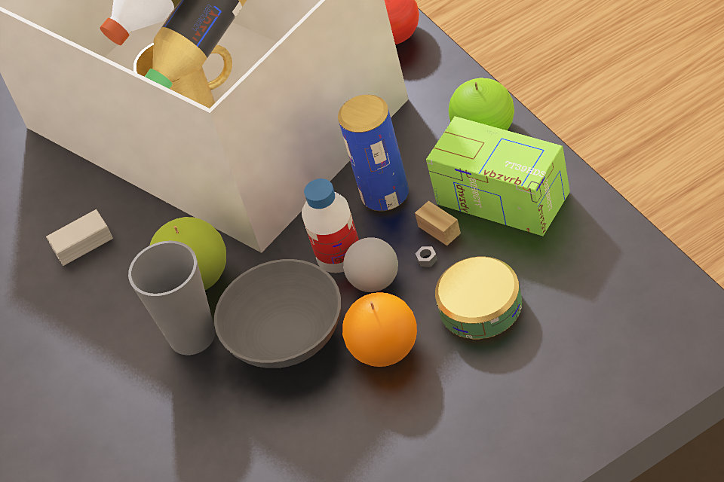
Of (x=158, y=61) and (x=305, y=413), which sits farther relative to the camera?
(x=158, y=61)

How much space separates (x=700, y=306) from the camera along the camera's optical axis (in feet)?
5.822

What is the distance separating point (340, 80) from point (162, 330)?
331mm

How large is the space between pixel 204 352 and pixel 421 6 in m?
1.713

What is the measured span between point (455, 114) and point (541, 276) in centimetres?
21.8

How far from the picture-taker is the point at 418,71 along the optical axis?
2062 mm

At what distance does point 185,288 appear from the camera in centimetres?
177.3

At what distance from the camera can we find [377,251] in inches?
72.01

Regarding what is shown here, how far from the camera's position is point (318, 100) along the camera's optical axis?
1.901 m

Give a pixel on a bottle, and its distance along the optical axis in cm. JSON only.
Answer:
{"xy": [190, 38], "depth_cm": 195.7}

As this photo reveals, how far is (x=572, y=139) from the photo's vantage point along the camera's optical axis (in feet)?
10.350

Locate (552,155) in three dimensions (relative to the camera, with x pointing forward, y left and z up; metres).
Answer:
(1.840, -0.195, 0.088)

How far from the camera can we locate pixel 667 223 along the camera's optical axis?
9.823ft

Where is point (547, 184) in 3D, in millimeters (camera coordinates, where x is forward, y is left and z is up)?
(1841, -191, 58)

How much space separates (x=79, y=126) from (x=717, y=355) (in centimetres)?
75.7

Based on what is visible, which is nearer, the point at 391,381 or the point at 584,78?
the point at 391,381

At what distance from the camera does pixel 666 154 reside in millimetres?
3092

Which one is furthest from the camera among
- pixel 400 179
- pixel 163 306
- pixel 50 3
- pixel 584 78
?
pixel 584 78

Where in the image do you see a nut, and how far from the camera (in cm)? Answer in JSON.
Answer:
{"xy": [424, 252], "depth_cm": 188.1}
